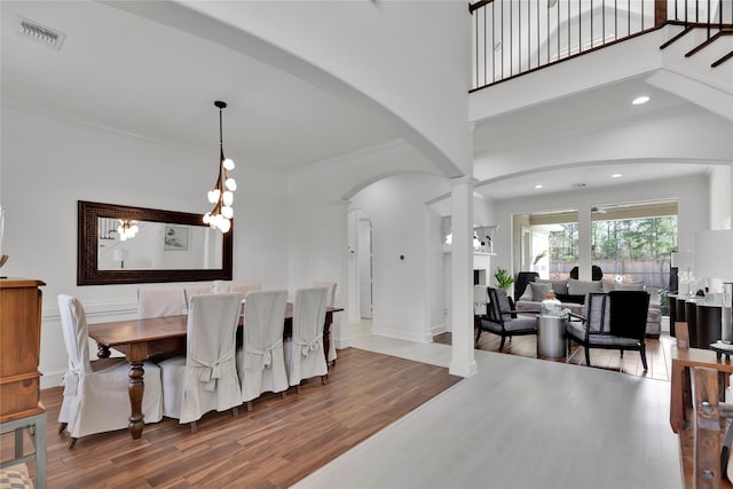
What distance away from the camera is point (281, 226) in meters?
5.95

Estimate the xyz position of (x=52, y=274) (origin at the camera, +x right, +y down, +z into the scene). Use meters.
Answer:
(-3.34, 0.32, 3.69)

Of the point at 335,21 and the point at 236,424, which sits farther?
the point at 236,424

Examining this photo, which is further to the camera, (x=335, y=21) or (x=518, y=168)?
(x=518, y=168)

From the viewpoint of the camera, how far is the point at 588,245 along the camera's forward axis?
7.91 m

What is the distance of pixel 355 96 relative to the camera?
2.47 meters

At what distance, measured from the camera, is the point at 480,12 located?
454 centimetres

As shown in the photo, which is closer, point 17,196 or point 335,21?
point 335,21

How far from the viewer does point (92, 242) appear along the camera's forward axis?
395cm

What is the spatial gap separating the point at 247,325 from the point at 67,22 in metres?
2.50

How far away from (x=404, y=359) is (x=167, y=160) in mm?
4082

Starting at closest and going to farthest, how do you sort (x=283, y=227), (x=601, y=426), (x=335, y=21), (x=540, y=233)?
(x=335, y=21) < (x=601, y=426) < (x=283, y=227) < (x=540, y=233)

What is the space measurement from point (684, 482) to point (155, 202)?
5.44 metres

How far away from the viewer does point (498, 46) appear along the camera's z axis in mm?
5488

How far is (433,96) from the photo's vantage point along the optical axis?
329 centimetres

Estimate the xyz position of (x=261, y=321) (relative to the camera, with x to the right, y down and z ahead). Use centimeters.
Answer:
(-93, 68, 309)

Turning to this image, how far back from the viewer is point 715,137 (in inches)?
134

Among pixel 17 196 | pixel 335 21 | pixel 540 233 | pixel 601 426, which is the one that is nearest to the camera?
pixel 335 21

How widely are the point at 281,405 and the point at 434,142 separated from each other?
278 centimetres

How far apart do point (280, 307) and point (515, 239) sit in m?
7.50

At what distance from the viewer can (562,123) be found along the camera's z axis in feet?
13.2

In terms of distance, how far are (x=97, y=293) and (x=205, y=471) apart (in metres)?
2.93

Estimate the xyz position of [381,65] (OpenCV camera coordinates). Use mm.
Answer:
(118, -1359, 2641)
